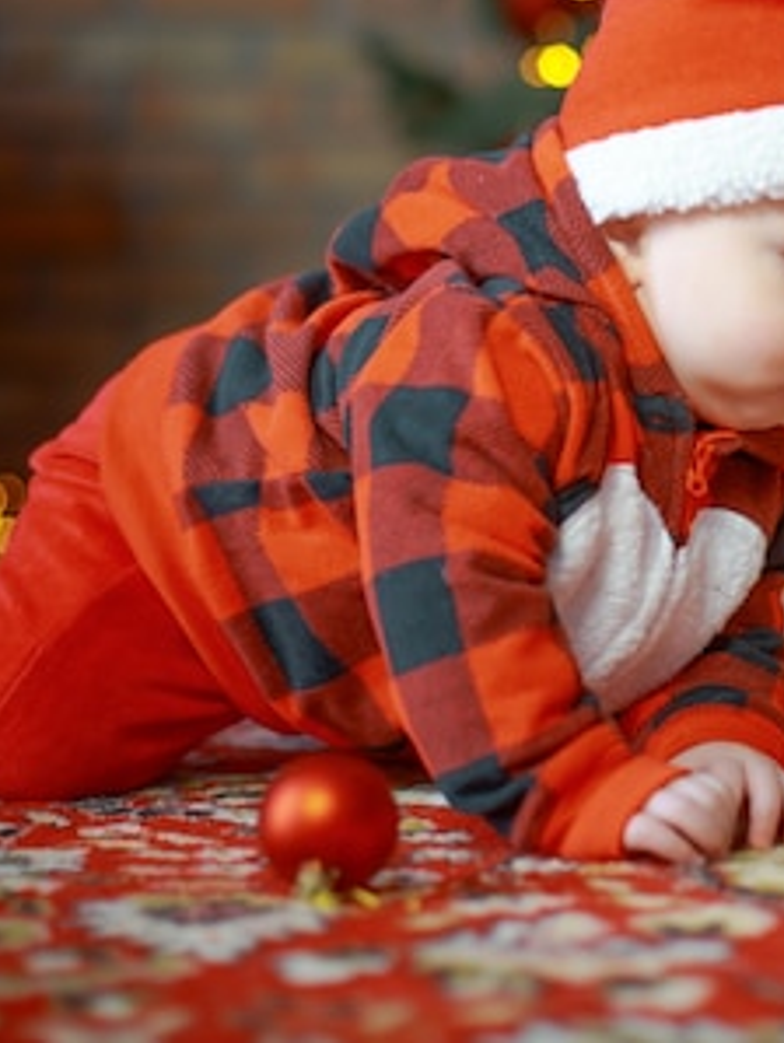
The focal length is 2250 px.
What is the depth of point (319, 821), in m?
0.88
